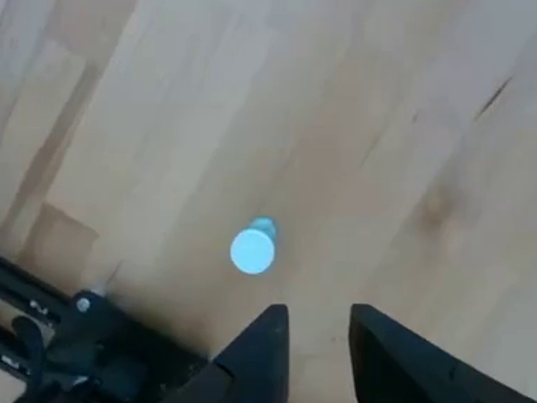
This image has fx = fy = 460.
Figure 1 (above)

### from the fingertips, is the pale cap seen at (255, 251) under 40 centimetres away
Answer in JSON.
{"estimate": true}

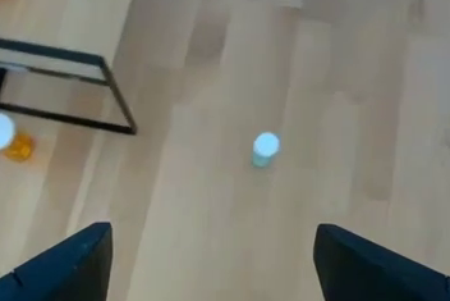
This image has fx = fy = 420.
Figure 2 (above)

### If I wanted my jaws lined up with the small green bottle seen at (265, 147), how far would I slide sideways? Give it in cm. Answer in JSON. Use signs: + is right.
{"right_cm": 8.9}

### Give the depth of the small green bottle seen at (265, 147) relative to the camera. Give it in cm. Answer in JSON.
{"estimate_cm": 45.9}

